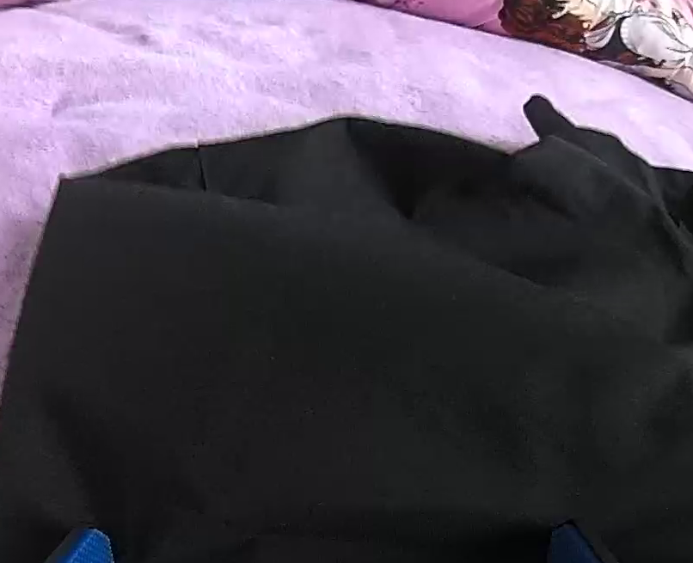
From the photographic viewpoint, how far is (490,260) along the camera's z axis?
0.17 metres

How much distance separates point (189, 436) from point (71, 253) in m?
0.07

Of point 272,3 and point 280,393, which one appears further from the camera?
point 272,3

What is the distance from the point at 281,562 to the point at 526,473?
0.188 ft

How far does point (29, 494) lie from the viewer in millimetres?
101

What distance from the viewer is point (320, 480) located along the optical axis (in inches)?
4.15

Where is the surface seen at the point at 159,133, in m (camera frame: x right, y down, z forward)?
(-0.092, -0.078, 0.253)

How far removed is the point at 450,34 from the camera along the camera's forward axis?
19.61 inches

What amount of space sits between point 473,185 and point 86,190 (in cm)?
12.8

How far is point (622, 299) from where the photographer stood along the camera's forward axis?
160 mm

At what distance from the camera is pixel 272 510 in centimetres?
10.4

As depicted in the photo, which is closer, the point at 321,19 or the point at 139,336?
the point at 139,336

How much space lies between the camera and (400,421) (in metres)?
0.11

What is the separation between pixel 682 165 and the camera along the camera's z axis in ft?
1.19

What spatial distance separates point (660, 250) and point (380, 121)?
0.11 meters

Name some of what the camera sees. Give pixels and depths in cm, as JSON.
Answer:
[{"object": "large black jacket", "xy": [375, 378], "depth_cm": 11.6}]

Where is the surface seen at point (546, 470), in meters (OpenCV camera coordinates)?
(0.045, 0.040, 0.108)

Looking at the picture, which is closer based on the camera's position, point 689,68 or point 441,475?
point 441,475
